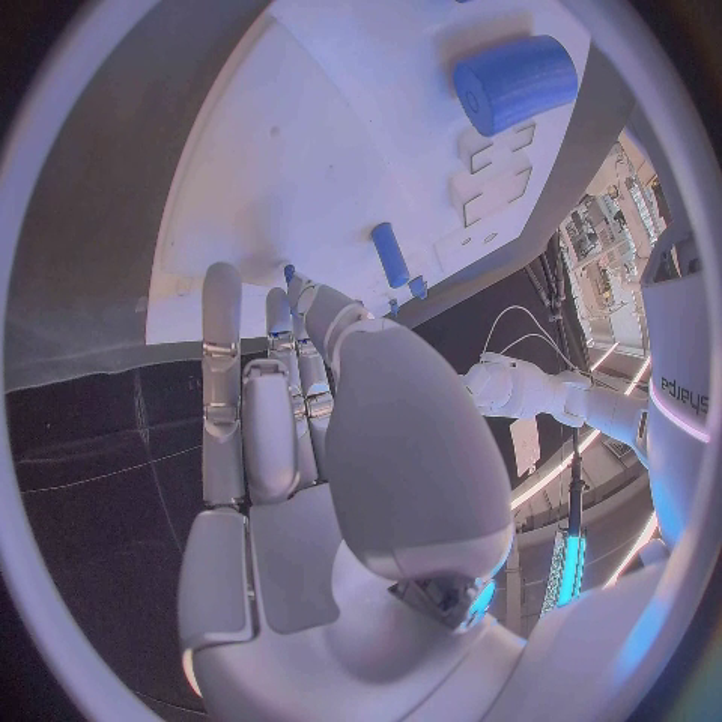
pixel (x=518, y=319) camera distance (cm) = 61
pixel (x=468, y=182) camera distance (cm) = 12
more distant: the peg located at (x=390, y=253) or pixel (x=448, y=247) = pixel (x=448, y=247)
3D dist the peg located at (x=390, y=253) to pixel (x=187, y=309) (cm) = 17
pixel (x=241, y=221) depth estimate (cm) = 10
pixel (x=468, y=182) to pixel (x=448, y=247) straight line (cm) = 11
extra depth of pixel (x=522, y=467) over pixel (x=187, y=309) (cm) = 79
